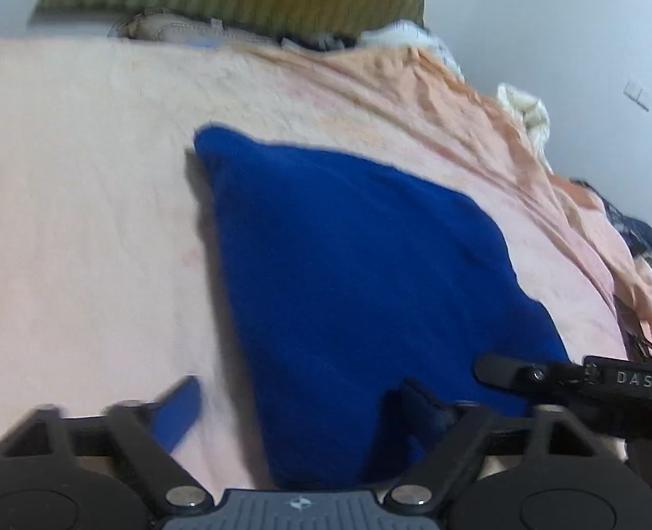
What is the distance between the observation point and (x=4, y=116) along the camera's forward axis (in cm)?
23.9

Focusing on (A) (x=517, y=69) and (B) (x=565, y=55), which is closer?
(B) (x=565, y=55)

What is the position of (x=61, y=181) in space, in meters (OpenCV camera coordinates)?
(-0.176, -0.060, 0.211)

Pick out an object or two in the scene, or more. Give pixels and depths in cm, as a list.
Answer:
- pink sheet (46, 236): 17.3 cm

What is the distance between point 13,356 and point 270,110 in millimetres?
404

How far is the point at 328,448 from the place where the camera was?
5.23 inches

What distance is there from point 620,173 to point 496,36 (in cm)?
108.4

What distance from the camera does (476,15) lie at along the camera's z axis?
1.92 meters

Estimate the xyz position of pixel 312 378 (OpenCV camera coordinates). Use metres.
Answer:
(-0.005, 0.046, 0.153)

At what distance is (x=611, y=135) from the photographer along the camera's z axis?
1527 millimetres

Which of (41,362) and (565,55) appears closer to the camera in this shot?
(41,362)

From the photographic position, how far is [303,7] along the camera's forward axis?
1.41 metres

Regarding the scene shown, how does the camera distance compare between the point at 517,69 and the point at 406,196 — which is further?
the point at 517,69

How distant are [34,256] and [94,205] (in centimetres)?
5.8

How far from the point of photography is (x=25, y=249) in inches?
6.29

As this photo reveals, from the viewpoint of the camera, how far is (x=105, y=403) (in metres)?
0.12

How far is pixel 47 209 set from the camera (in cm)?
18.8

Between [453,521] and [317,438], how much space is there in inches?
3.61
